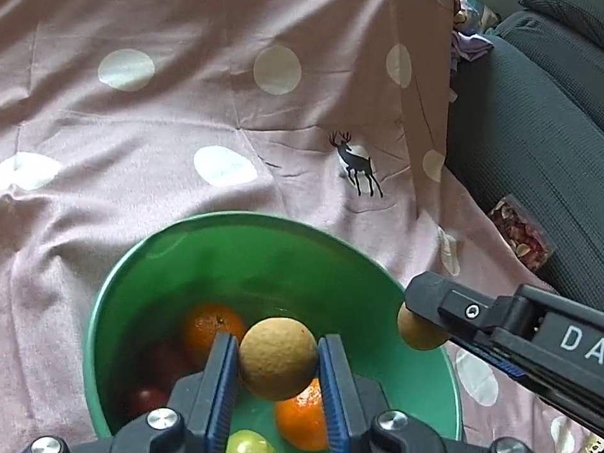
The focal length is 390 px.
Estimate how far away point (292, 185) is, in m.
0.423
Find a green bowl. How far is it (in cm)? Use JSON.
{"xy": [258, 264], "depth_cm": 26.9}
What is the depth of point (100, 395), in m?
0.140
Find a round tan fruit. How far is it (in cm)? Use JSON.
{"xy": [279, 347], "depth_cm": 11.2}
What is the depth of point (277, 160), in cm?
44.7
